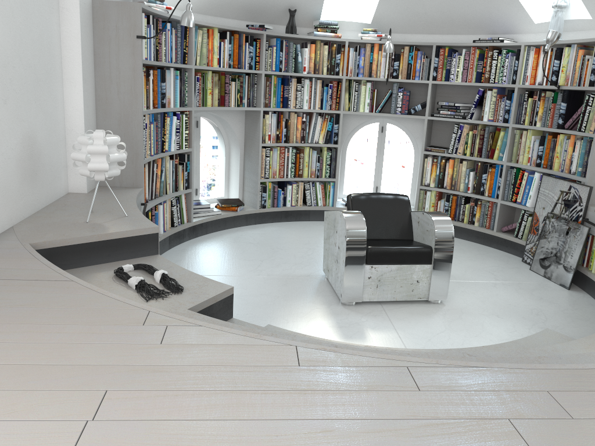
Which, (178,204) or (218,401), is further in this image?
(178,204)

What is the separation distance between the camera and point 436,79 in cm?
557

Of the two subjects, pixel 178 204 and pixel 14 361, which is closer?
pixel 14 361

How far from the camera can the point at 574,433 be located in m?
1.35

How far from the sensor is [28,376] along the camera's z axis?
1471 mm

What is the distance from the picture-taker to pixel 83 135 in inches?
121

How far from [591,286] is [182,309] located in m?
3.46

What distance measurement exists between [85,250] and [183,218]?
2197 millimetres

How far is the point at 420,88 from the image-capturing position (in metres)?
5.88

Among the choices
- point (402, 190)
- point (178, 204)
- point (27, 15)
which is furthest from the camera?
point (402, 190)

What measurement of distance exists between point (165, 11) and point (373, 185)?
3226mm

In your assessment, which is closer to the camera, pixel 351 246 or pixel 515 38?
pixel 351 246

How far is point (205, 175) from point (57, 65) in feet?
75.8

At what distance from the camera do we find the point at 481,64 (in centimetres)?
525

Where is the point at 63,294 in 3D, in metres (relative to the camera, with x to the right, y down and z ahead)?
(-0.92, 0.34, 2.02)

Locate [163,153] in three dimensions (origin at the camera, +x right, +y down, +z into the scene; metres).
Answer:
(-1.15, -0.46, 4.43)

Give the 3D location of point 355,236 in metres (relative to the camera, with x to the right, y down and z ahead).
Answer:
(0.41, 0.20, 3.63)

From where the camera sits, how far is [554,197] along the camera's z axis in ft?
15.2

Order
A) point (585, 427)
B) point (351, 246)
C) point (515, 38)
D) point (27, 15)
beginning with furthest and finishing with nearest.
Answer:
point (515, 38)
point (351, 246)
point (27, 15)
point (585, 427)

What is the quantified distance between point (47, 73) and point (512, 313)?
11.8ft

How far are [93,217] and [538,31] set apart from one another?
450cm

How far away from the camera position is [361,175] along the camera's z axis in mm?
31122

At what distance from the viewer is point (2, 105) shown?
269 cm
